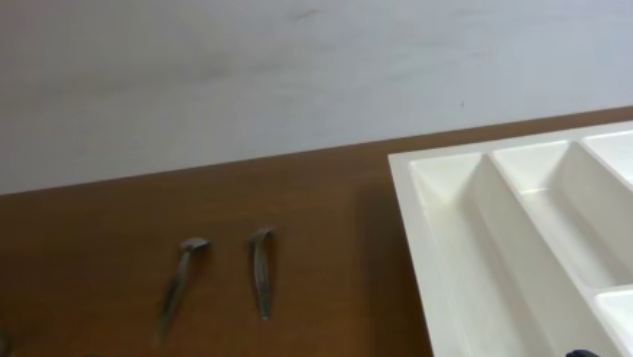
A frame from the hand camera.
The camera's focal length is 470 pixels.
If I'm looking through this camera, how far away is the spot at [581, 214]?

398 mm

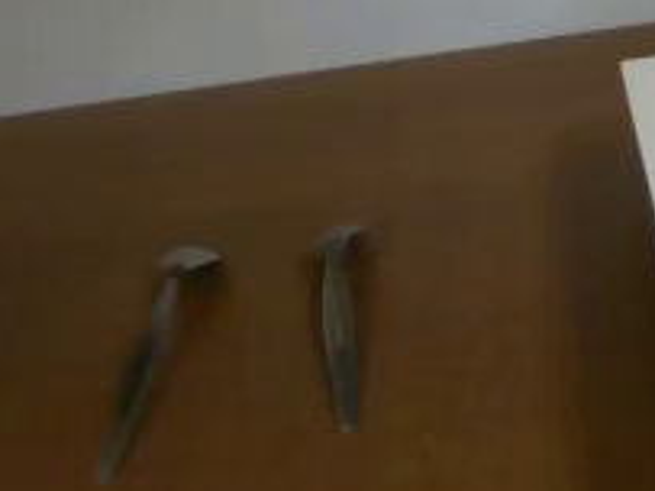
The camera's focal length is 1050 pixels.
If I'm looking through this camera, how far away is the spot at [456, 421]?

360 mm

